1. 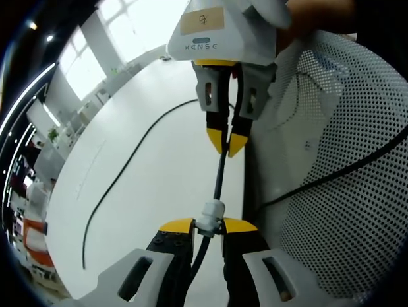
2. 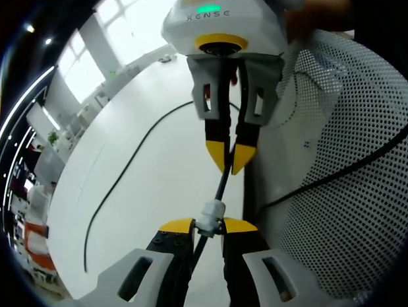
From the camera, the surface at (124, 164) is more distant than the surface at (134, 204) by 0.092 m.
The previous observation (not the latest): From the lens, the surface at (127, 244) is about 0.209 m away.
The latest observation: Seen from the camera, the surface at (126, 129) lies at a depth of 0.492 m.
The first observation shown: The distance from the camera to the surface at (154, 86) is 0.685 m.
